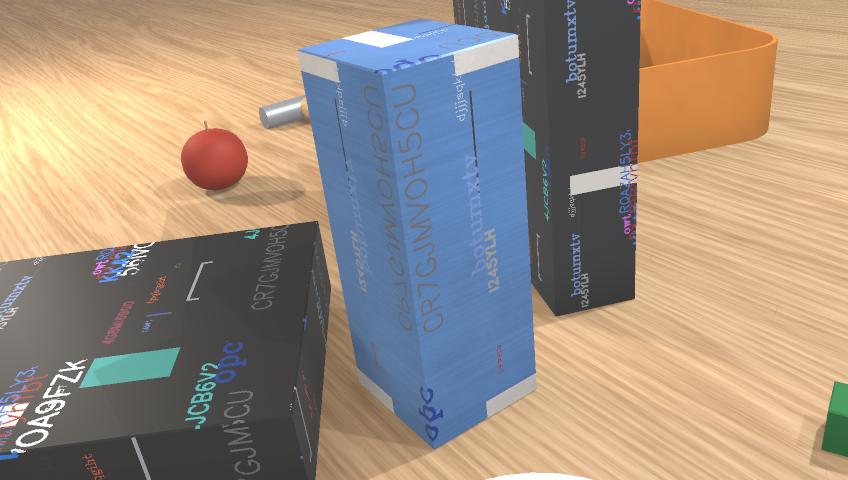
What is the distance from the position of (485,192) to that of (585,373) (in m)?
0.140

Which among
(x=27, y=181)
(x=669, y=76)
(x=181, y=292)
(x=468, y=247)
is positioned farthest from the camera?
(x=27, y=181)

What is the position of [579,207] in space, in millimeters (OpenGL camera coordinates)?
(92, 19, -444)

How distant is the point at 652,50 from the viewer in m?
0.911

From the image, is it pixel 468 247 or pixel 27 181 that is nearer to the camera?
pixel 468 247

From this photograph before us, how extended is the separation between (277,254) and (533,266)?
0.553 feet

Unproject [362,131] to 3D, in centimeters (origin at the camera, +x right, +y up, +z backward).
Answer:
(-2.7, 4.7, -32.2)

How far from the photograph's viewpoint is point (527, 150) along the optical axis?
1.519 ft

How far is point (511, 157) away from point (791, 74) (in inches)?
25.66

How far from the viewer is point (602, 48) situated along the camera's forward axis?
40.4 centimetres

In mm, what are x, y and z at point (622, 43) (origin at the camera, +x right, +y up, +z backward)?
(108, 106, -405)

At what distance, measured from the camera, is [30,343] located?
412 mm

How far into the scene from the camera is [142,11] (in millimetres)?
1863

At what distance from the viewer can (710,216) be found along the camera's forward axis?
0.572m

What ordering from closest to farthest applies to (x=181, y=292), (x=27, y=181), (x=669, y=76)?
(x=181, y=292)
(x=669, y=76)
(x=27, y=181)

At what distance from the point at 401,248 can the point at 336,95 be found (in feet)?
0.241

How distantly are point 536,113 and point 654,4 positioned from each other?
0.539m

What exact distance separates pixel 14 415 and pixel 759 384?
376mm

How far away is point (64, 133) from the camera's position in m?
0.972

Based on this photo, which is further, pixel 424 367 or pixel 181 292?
pixel 181 292

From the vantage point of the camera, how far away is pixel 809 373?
40.1 cm

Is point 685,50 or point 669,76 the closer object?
point 669,76

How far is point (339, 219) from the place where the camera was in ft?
1.236
